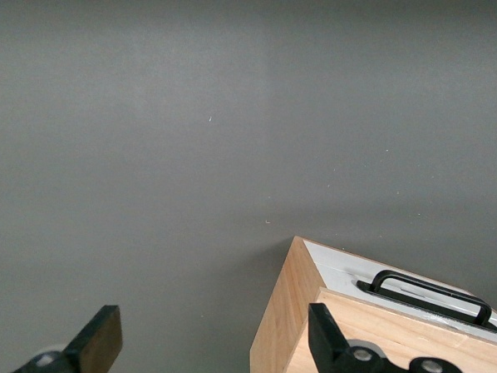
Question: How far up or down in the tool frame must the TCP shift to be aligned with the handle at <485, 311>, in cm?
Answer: 10.8 down

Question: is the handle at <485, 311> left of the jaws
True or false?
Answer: false

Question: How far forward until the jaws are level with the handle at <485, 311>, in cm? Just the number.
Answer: 26.1

